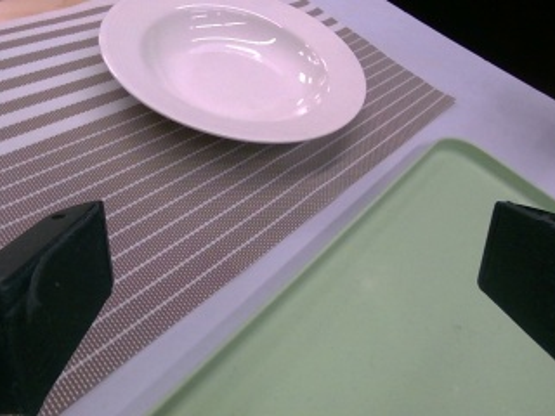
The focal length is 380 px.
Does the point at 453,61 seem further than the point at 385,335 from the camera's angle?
Yes

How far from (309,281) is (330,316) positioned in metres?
0.02

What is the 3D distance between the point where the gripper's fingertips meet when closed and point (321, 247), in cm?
13.8

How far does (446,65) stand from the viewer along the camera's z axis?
458mm

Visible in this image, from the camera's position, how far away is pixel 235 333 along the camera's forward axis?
189 mm

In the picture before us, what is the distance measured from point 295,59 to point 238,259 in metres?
0.21

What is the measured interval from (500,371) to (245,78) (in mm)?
279

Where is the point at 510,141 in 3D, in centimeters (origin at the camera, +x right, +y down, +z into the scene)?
(23.4, -6.7, 39.1)

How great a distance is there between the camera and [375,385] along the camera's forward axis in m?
0.20

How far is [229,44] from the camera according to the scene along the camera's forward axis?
1.139ft

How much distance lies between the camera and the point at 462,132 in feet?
1.24

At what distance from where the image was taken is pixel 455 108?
0.40 meters

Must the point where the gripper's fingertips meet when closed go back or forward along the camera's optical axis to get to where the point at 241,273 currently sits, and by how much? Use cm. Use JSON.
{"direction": "forward", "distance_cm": 10.7}

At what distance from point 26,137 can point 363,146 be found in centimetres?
25.2

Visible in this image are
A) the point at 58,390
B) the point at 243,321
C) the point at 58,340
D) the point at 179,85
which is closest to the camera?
the point at 58,340

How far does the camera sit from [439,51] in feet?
1.56

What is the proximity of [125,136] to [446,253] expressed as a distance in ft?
0.79

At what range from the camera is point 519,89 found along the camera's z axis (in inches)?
18.21

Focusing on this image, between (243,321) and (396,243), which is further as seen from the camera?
(396,243)

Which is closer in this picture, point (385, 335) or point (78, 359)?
point (78, 359)

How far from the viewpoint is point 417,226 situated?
0.28 metres

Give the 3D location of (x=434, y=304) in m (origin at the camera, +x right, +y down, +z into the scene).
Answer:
(0.098, 0.060, 0.241)

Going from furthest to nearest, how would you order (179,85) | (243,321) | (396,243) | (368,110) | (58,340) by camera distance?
(368,110), (179,85), (396,243), (243,321), (58,340)

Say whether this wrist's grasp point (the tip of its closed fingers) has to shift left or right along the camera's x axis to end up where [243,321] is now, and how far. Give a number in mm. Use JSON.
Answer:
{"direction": "left", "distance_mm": 21}

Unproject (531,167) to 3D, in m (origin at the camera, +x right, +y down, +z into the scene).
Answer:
(0.241, -0.039, 0.371)

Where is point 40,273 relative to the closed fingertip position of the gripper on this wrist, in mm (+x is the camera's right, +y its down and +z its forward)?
(-43, 4, -53)

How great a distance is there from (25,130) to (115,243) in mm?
108
